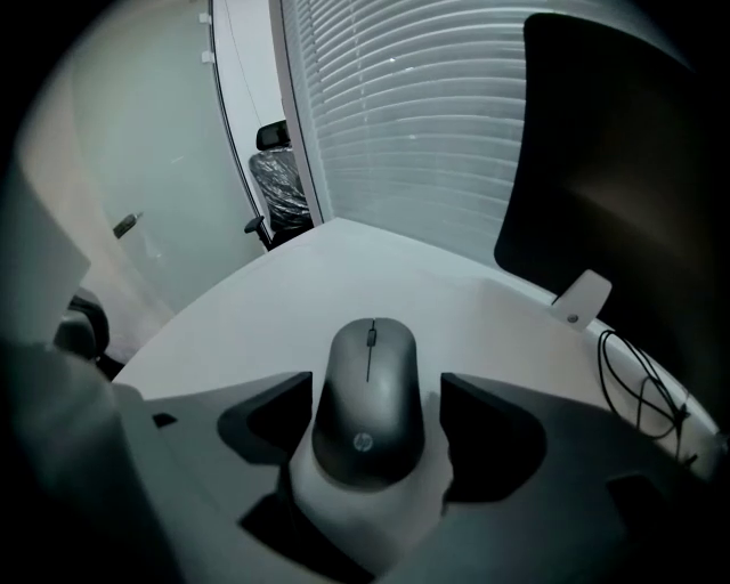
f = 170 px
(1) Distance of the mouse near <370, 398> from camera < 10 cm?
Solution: yes
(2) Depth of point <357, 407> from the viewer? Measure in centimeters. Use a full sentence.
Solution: Seen from the camera, point <357, 407> lies at a depth of 7 cm.
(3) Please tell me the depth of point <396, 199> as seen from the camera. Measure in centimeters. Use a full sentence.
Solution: Point <396, 199> has a depth from the camera of 24 cm.
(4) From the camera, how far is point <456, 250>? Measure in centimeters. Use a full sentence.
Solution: The range from the camera to point <456, 250> is 21 cm.
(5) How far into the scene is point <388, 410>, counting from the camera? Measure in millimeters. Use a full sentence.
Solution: Point <388, 410> appears at a camera distance of 73 mm.
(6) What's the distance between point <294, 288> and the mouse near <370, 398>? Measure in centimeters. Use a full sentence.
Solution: Measured point to point, point <294, 288> and the mouse near <370, 398> are 16 cm apart.
